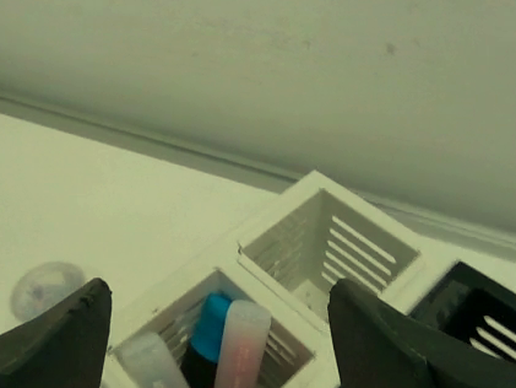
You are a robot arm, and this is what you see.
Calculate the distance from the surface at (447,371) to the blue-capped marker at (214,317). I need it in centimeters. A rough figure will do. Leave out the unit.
21

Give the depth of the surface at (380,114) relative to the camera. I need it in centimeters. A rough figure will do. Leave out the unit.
48

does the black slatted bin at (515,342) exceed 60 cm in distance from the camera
no

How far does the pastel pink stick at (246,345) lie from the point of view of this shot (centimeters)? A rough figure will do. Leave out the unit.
25

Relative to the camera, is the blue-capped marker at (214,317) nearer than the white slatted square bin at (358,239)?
yes

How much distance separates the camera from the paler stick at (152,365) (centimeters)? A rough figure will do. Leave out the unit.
24

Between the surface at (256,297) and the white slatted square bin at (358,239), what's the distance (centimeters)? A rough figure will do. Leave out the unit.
9

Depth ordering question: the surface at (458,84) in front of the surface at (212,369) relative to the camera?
no

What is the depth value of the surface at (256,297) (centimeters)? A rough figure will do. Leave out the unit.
26

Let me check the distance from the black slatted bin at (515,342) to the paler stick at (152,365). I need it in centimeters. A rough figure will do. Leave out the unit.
20

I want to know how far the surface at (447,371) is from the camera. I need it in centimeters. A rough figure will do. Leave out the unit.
8

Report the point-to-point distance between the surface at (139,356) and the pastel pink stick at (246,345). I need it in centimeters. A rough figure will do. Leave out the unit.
6

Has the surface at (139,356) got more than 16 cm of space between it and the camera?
yes

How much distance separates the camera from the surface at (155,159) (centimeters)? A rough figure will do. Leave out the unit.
53

